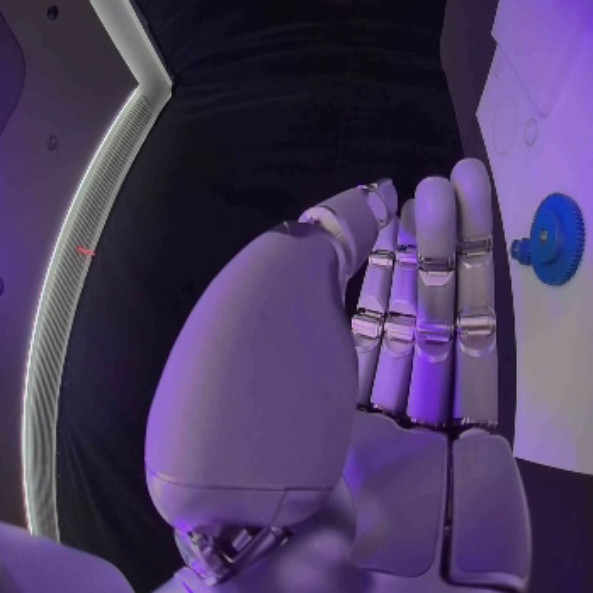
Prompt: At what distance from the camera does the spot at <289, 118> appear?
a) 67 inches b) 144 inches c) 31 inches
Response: c

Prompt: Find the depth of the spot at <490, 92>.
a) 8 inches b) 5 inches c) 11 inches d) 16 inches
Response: a

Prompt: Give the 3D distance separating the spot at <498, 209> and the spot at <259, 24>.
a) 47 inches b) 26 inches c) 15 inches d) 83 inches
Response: a

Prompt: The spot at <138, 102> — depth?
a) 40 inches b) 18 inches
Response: a

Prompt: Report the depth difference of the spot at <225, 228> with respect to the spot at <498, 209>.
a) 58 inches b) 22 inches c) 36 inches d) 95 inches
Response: b

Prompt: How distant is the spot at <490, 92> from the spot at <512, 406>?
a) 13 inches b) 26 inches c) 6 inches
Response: a

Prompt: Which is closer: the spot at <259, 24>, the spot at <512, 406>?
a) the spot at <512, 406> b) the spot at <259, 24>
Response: a

